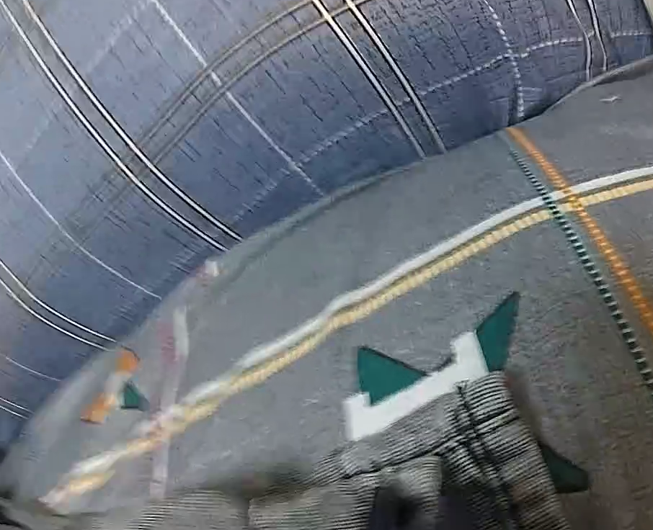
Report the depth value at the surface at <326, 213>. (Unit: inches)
Relative to the camera, the surface at <326, 213> sits at a depth of 11.3 in.

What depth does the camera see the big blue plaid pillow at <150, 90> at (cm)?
The camera sees the big blue plaid pillow at <150, 90> at a depth of 25.7 cm.

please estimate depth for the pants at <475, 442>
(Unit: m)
From the lens, the pants at <475, 442> is about 0.120 m away.

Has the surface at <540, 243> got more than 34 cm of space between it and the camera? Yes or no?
no

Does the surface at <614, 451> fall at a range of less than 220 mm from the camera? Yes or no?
yes

